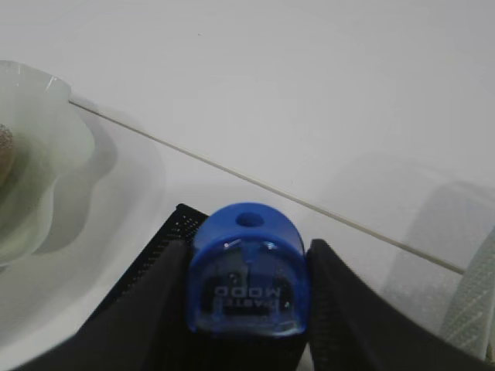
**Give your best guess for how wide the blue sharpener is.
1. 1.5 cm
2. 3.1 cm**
2

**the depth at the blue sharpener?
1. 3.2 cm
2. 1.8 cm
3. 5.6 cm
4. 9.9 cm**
4

